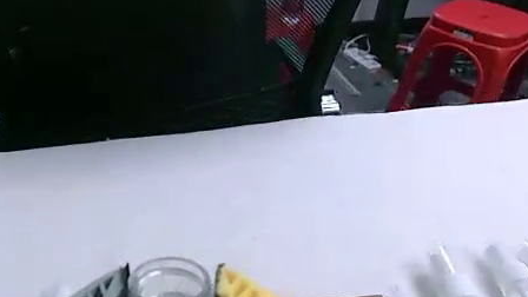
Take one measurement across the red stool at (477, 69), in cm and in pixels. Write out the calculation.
True size ≈ 33.1 cm
Edge pixels: (415, 43), (517, 86)
Size in the image = √((517 - 415)² + (86 - 43)²) = 111 px
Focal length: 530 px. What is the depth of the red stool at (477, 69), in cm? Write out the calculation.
Depth = focal length · true size / size in the image = 530 · 33.1 / 111 = 158.0 cm
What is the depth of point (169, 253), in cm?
40.5
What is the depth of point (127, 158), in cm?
50.5
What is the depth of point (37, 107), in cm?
65.1
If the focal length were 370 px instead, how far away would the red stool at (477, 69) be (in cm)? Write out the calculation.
Depth = focal length · true size / size in the image = 370 · 33.1 / 111 = 110.3 cm
